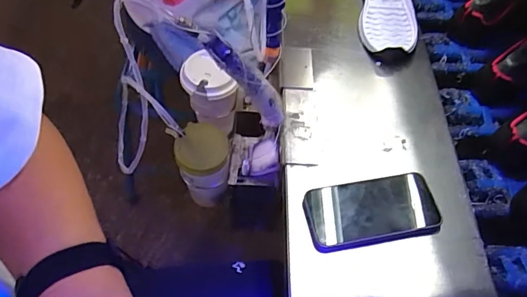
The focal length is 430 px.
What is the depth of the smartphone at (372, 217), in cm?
52.5
